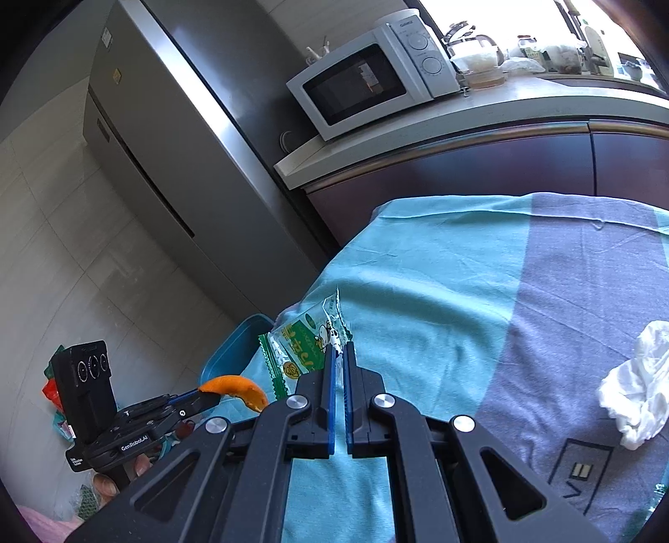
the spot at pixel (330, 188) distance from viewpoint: 62.7 cm.
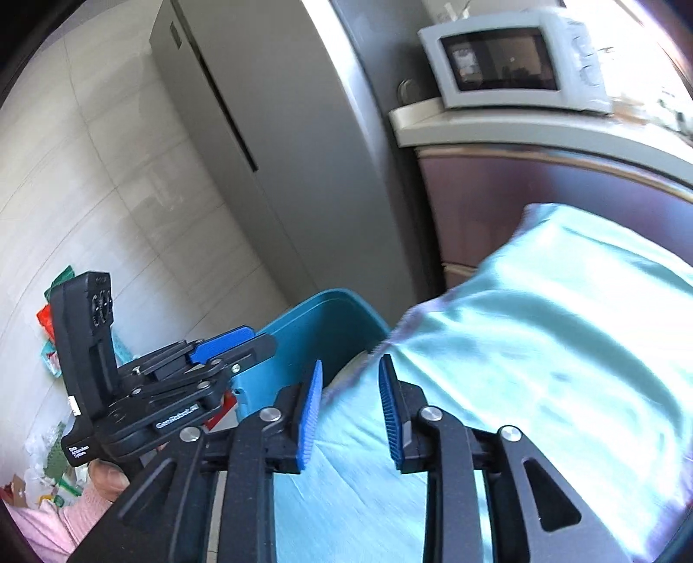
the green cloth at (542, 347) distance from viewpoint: 15.3 cm.
